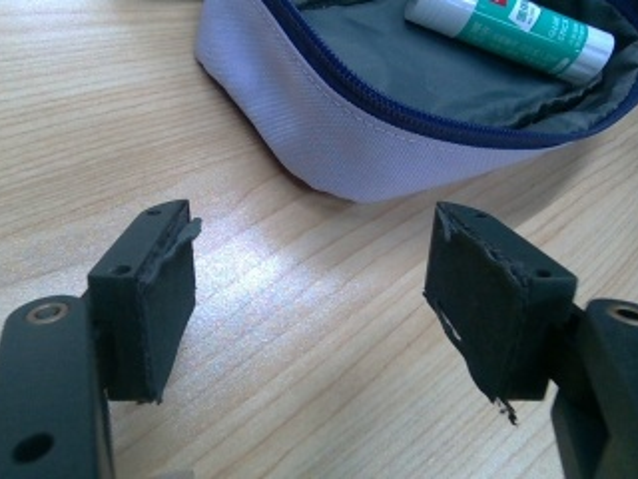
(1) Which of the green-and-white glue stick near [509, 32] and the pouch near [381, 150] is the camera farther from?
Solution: green-and-white glue stick
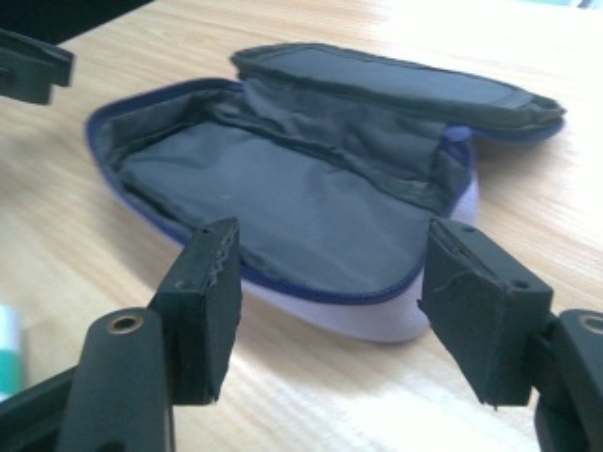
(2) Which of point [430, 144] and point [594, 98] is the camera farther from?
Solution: point [594, 98]
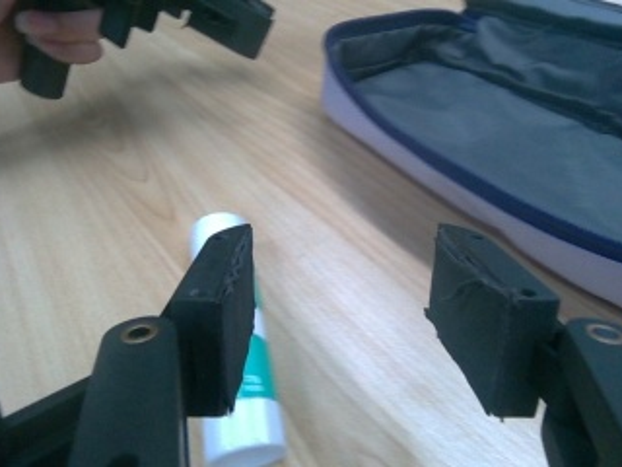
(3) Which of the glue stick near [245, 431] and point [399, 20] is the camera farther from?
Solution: point [399, 20]
